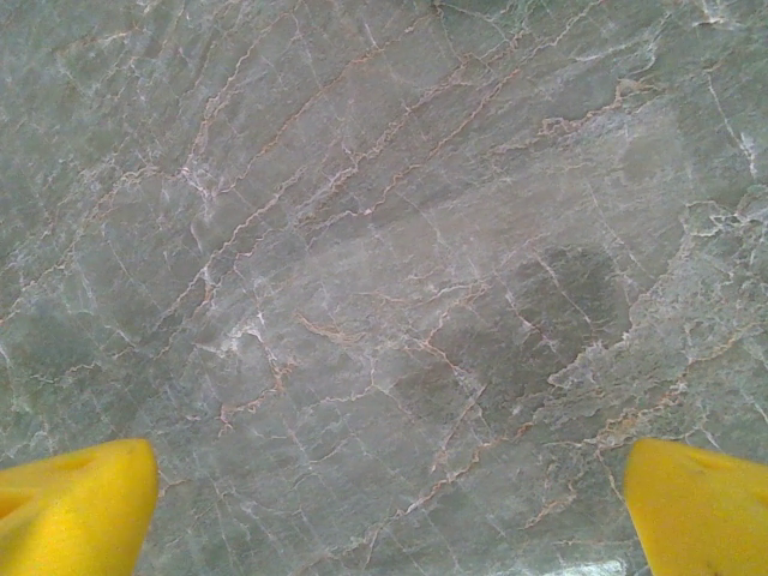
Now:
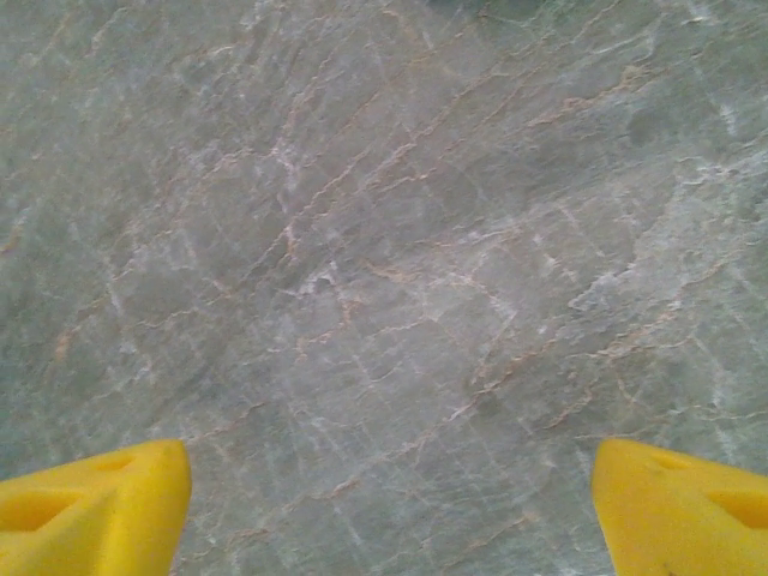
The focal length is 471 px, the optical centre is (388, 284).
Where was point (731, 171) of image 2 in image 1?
[751, 221]
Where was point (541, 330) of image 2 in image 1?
[515, 411]
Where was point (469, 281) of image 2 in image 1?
[426, 346]
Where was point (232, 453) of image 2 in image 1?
[149, 538]
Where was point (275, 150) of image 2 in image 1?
[185, 170]
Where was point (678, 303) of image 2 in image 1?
[683, 385]
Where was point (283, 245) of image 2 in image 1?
[200, 290]
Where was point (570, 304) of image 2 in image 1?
[550, 380]
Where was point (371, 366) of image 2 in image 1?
[310, 444]
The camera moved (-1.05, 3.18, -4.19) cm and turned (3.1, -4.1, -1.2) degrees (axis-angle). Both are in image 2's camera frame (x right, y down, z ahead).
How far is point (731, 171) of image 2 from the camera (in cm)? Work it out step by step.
Same point in image 1: (751, 221)
Lens distortion: small
Without the rotation = (751, 221) rotated by (-3.1, 4.1, 1.2) degrees = (807, 252)
Shift in y = 252 - 171 = 81 px
Pixels from centre = 252 - 284 = -32 px
Depth = (focal length * move down - pixels from centre * move ahead) / shift = (471 * 3.18 - (-32) * (-4.19)) / 81 = (1497.78 - 134.08) / 81 = 1363.7 / 81 = 16.8 cm
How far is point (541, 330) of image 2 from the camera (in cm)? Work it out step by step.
Same point in image 1: (515, 411)
Lens distortion: small
Without the rotation = (515, 411) rotated by (-3.1, 4.1, 1.2) degrees = (551, 445)
Shift in y = 445 - 330 = 115 px
Pixels from centre = 445 - 284 = 161 px
Depth = (focal length * move down - pixels from centre * move ahead) / shift = (471 * 3.18 - 161 * (-4.19)) / 115 = (1497.78 - (-674.59)) / 115 = 2172.37 / 115 = 18.9 cm
